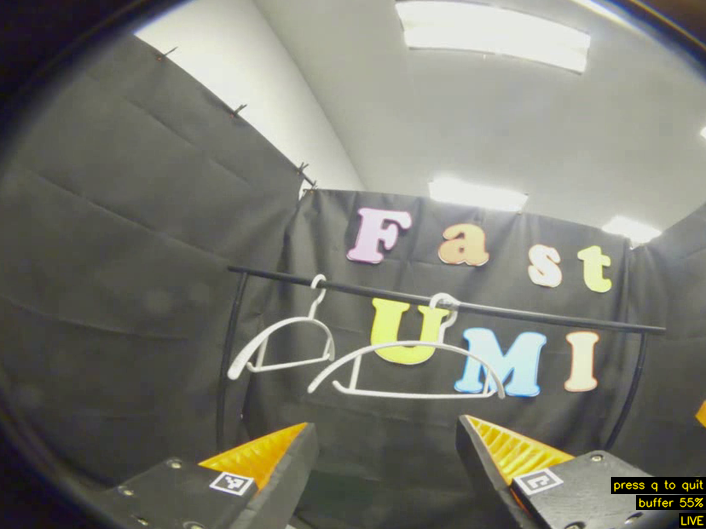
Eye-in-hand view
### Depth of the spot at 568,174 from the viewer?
~2.09m

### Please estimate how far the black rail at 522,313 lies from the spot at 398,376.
~0.76m

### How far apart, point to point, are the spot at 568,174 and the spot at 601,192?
~0.54m

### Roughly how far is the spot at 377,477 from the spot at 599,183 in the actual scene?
~3.51m

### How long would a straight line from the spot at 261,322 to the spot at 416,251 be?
~0.83m

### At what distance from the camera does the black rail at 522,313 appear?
~0.40m

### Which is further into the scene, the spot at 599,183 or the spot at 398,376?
the spot at 599,183

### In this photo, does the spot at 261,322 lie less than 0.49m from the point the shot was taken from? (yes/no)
no

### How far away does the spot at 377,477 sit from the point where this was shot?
~0.75m

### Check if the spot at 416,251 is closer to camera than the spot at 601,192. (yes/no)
yes

